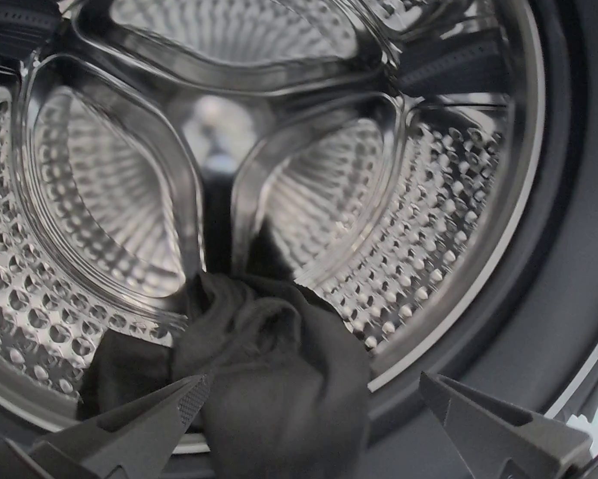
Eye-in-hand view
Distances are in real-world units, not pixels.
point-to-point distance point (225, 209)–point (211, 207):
1.6 centimetres
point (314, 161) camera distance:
26.8 centimetres
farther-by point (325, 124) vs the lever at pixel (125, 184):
not found
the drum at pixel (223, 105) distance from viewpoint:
19.9 centimetres
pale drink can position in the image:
pale drink can not found
